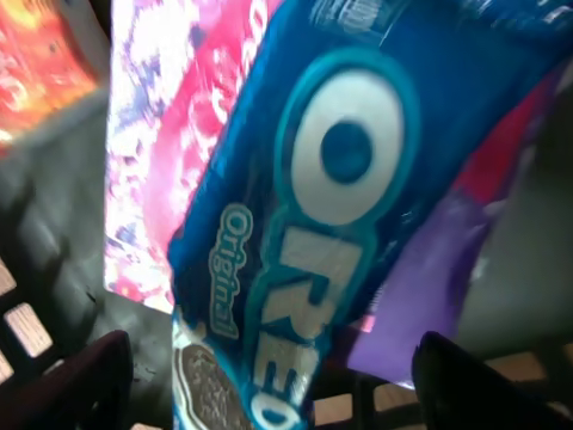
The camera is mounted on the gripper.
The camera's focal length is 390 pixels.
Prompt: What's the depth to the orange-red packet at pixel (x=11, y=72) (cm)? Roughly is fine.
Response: 14 centimeters.

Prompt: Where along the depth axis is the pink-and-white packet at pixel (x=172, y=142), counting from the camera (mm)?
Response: 111 millimeters.

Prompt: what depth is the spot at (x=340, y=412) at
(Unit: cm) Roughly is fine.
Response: 16 centimeters.

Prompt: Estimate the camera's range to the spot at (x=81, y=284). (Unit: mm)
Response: 204 millimeters.

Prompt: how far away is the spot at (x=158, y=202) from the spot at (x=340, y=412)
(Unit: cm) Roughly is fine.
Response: 12 centimeters.

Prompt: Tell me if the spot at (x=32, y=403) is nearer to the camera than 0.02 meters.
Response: No.

